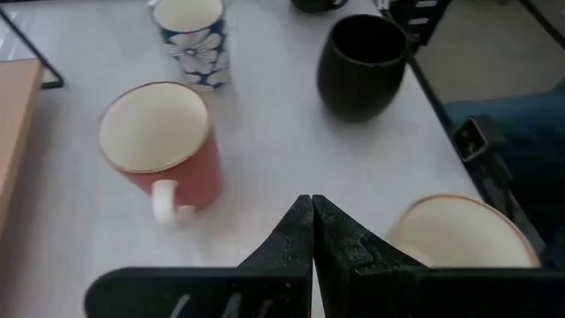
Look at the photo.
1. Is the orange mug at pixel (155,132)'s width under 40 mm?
no
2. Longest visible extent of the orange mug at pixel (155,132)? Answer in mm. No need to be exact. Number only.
137
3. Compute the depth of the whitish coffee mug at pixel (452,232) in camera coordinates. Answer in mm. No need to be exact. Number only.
200
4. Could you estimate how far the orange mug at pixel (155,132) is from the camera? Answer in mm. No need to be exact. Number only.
237
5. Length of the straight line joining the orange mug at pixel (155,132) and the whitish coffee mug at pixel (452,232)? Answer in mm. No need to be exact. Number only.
241
